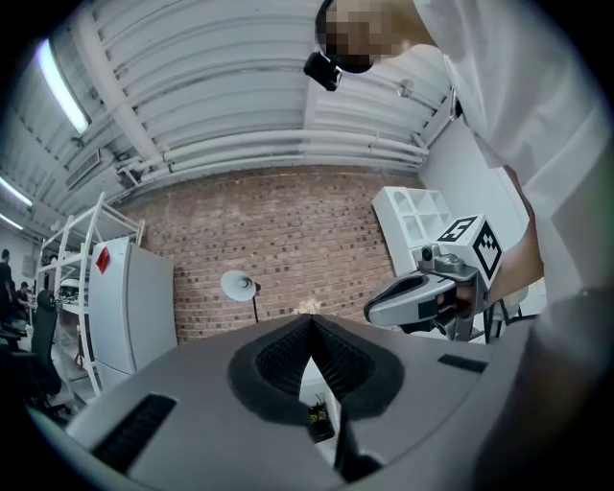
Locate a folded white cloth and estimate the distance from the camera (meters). Can't see any folded white cloth.
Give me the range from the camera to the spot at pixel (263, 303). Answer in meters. 1.12
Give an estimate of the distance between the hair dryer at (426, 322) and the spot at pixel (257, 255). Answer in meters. Not in the image.
